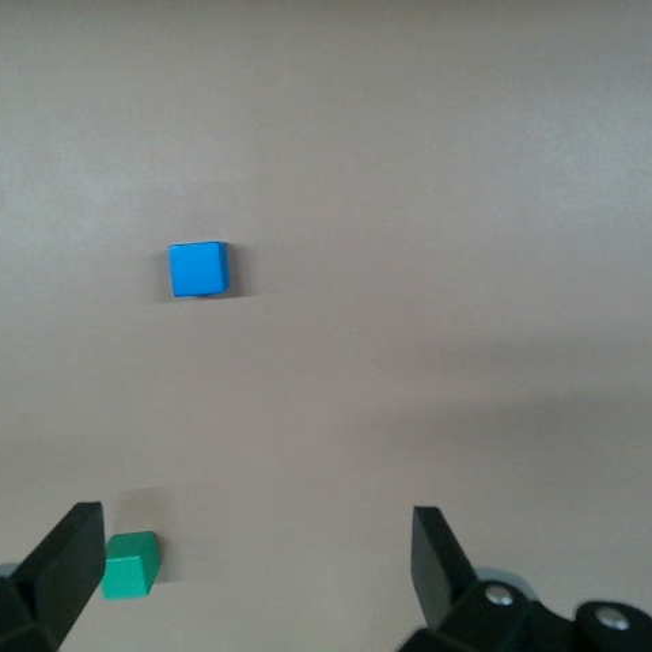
Q1. Q: Based on the wrist camera image, which vertical direction must the end effector shift to point directly at the blue block located at (200, 264)?
A1. up

Q2. how far forward must the claw go to be level with the blue block located at (200, 264)
I need it in cm. Digits only.
A2. 35

Q3. How far do I shift left or right to line up with the blue block located at (200, 264) (cm)?
A3. left by 8

